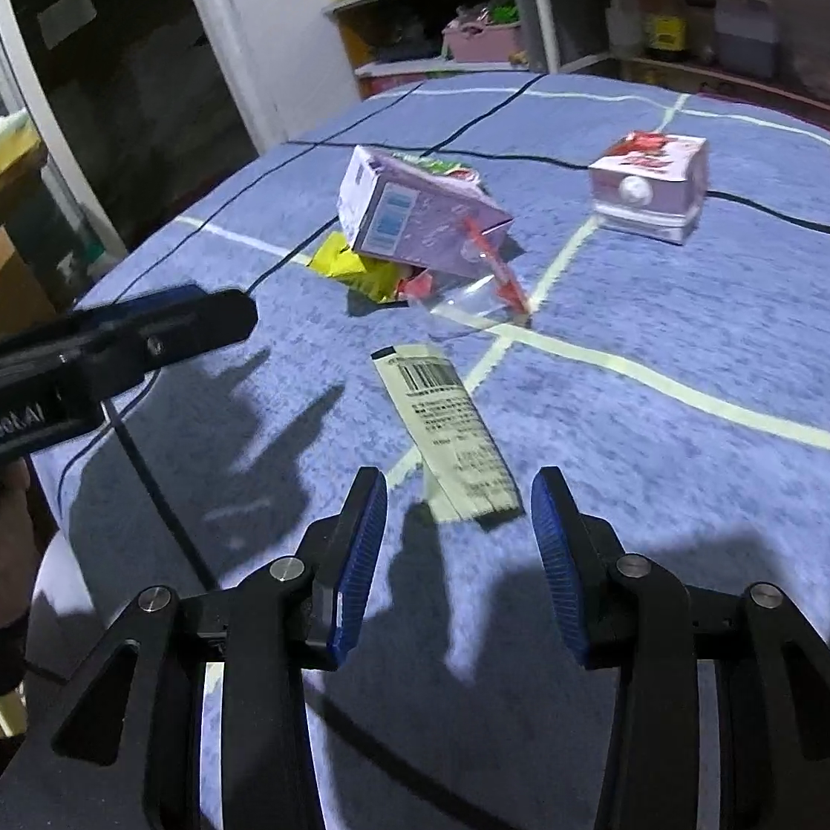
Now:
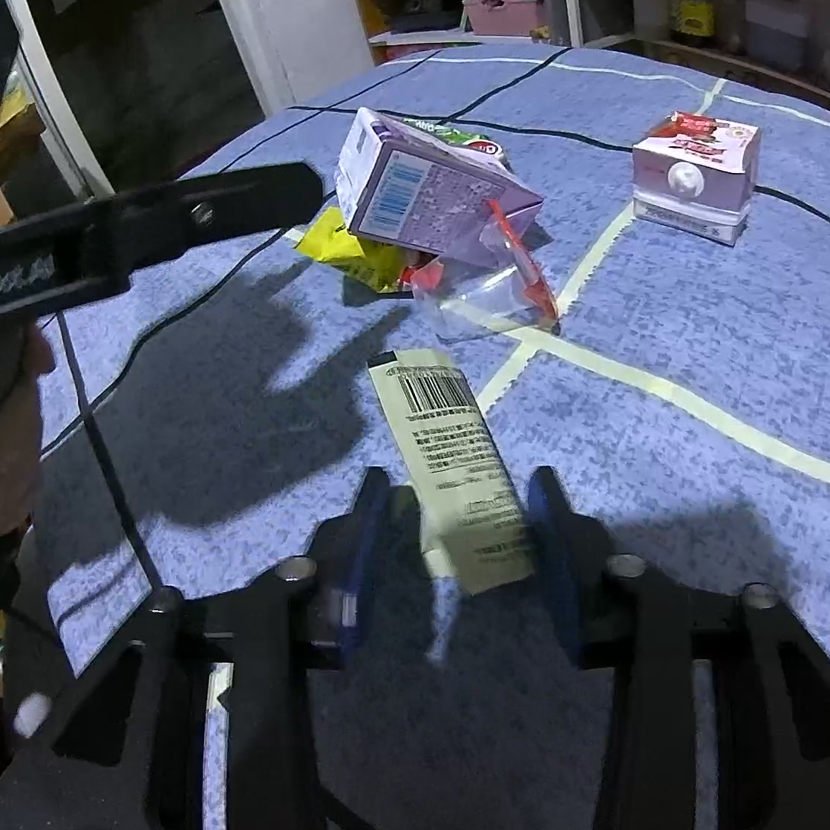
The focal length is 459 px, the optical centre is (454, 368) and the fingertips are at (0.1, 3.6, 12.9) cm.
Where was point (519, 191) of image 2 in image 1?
[492, 211]
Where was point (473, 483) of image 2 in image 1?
[461, 440]
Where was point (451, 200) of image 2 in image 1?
[436, 221]
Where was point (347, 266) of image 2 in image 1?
[351, 281]
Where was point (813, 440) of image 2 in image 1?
[755, 398]
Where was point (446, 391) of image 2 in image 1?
[438, 375]
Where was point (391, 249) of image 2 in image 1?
[388, 264]
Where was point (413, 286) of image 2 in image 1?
[408, 295]
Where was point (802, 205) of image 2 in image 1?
[750, 204]
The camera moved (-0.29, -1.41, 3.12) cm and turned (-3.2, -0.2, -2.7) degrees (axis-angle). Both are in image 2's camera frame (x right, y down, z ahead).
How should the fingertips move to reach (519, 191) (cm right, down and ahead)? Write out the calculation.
Same point in image 1: (492, 211)
Lens distortion: too large to triangulate
Depth ≈ 16.4 cm
Right of the camera ≈ 2.4 cm
Down from the camera ≈ -6.7 cm
From the fingertips = (right, down, depth) - fingertips = (2.4, -6.7, 16.4) - (0.1, 3.6, 12.9) = (2.3, -10.3, 3.5) cm
Would the fingertips close on that exact spot? no
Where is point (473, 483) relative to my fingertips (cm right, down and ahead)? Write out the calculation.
Same point in image 1: (461, 440)
Lens distortion: small
Without the rotation = (461, 440) rotated by (3.2, 0.2, 2.7) degrees = (460, 414)
Parallax in y = 414 - 483 = -69 px
Pixels from centre = 414 - 368 = 46 px
Depth = (focal length * move down - pixels from centre * move ahead) / parallax = (459 * (-1.41) - 46 * 3.12) / (-69) = (-647.19 - 143.52) / (-69) = -790.71 / (-69) = 11.5 cm
Right of the camera = (x - centre x) * depth / focal length = (473 - 454) * 11.5 / 459 = 0.5 cm
Down from the camera = (y - centre y) * depth / focal length = (483 - 368) * 11.5 / 459 = 2.9 cm
From the fingertips = (right, down, depth) - fingertips = (0.5, 2.9, 11.5) - (0.1, 3.6, 12.9) = (0.4, -0.7, -1.4) cm
Would the fingertips close on that exact spot? maybe
